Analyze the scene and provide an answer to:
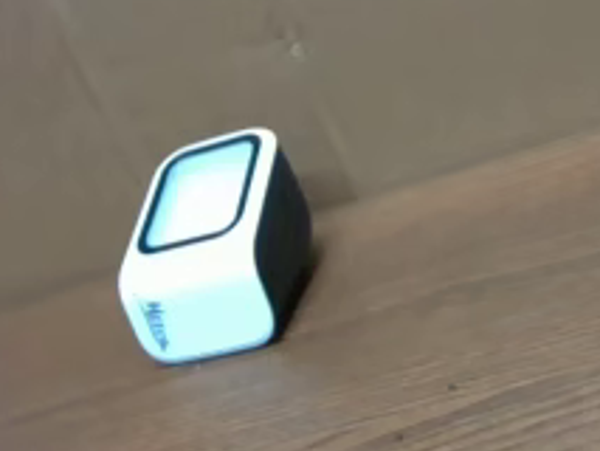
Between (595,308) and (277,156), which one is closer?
(595,308)

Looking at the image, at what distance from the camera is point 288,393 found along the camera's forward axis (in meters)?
0.486

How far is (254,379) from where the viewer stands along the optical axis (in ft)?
1.685

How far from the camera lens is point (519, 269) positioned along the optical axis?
490 millimetres

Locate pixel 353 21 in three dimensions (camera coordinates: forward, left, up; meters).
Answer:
(0.612, -0.037, 0.137)

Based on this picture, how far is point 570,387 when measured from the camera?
0.386m

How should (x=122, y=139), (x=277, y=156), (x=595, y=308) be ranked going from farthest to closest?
(x=122, y=139)
(x=277, y=156)
(x=595, y=308)

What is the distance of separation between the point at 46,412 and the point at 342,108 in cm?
26.6

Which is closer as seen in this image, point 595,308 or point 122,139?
point 595,308

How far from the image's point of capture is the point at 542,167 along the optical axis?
58.0cm

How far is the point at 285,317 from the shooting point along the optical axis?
0.558 meters

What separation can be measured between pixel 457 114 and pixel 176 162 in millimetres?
189

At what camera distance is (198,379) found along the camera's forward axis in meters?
0.541

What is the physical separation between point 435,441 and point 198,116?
1.137ft

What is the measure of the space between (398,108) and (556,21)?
124mm

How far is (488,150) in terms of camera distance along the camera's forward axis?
630 mm

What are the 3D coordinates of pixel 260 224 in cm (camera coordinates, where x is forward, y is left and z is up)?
(53.3, 2.0, 0.1)

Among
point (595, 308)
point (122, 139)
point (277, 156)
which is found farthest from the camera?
point (122, 139)

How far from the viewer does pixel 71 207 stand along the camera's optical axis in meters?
0.732

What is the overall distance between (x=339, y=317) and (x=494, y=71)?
0.202 m

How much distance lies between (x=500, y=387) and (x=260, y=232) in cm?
17.9

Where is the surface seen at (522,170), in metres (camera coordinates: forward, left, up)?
(0.593, -0.148, 0.036)

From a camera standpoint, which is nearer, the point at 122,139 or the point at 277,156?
the point at 277,156
